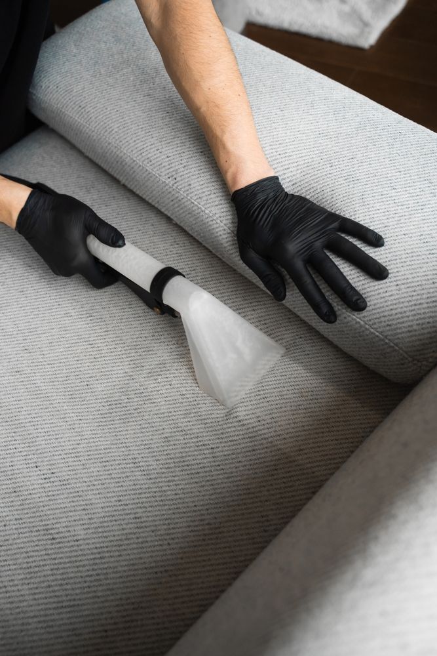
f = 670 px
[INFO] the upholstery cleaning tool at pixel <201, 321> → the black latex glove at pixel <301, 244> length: 13.3 centimetres.
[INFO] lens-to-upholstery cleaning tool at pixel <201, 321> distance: 71.8 centimetres.
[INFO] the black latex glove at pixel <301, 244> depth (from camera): 69.9 centimetres.
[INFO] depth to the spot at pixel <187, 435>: 69.9 centimetres.
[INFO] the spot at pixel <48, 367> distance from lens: 75.6 centimetres.
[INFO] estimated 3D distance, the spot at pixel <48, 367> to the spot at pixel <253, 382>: 23.2 centimetres.
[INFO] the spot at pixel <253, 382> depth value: 72.0 centimetres.
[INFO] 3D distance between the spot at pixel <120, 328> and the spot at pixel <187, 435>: 15.6 centimetres.
